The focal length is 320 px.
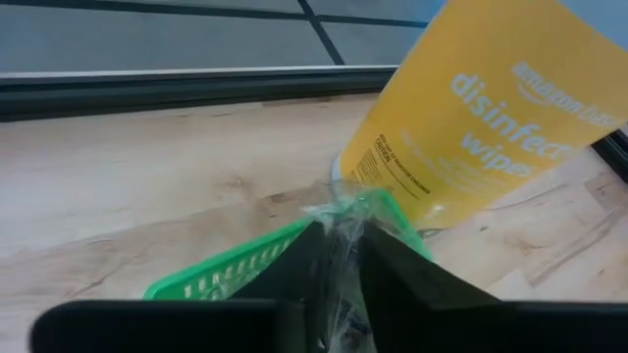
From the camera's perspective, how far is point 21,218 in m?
0.179

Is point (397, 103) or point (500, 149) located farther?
point (397, 103)

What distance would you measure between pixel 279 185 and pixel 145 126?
0.110m

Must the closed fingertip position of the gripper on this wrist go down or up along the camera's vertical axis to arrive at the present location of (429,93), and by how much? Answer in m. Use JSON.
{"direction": "up", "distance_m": 0.064}

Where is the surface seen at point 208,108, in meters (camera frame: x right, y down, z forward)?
(-0.090, -0.060, 0.267)

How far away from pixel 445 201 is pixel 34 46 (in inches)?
64.22

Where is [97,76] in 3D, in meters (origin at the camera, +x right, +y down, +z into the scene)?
(-0.158, -0.074, 0.228)

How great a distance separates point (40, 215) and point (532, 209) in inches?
17.15

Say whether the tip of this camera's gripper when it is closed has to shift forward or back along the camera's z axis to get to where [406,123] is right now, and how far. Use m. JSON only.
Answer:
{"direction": "forward", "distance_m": 0.072}

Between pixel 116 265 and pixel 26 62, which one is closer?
pixel 116 265

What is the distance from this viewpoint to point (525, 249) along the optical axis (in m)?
0.313

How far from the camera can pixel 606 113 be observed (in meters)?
0.129

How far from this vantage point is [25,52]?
3.883 ft

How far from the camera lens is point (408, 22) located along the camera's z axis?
2.465 meters

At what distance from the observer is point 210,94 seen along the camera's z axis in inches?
10.45

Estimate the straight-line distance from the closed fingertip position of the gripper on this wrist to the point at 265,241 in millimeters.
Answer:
68

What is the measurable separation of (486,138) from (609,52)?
0.053 metres

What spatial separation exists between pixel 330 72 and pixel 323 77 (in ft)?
0.047

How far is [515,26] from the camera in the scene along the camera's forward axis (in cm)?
12.5

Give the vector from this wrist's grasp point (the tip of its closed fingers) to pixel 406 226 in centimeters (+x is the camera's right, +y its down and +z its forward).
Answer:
(4.7, 1.1, 9.2)

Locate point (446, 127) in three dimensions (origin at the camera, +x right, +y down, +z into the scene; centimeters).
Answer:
(6.7, -2.6, 16.2)

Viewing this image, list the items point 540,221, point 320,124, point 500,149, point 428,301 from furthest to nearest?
point 540,221 → point 320,124 → point 500,149 → point 428,301

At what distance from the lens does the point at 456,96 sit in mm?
153

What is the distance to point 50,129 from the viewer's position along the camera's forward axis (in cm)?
21.1

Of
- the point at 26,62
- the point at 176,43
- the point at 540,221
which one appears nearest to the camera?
the point at 540,221

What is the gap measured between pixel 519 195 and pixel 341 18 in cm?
210.6

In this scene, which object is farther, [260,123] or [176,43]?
[176,43]
